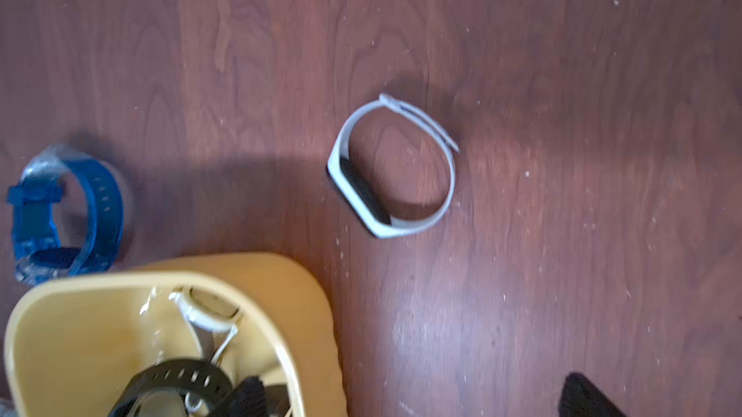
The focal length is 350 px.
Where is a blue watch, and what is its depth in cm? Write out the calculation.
Location: (46, 260)
Opposite edges: (13, 218), (124, 205)
Span in the image = √((124 − 13)² + (218 − 205)²) = 112 px
Real span ≈ 7.0 cm
Distance from the camera = focal length × real span / span in the image = 350 × 7.0 / 112 = 21.9 cm
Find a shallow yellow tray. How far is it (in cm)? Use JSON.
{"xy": [92, 327], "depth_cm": 21.4}
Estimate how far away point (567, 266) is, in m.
0.185
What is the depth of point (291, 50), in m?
0.192
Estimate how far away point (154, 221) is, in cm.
22.3
